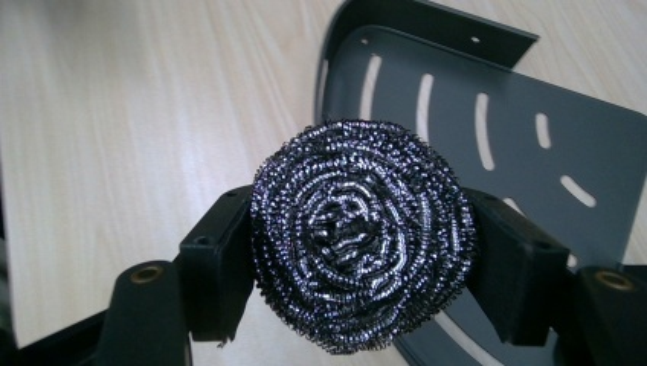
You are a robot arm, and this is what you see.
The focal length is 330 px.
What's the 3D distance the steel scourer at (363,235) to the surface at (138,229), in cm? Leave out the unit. 22.1
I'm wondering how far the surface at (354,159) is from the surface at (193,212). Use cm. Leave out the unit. 19.3
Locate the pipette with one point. can't see any pipette
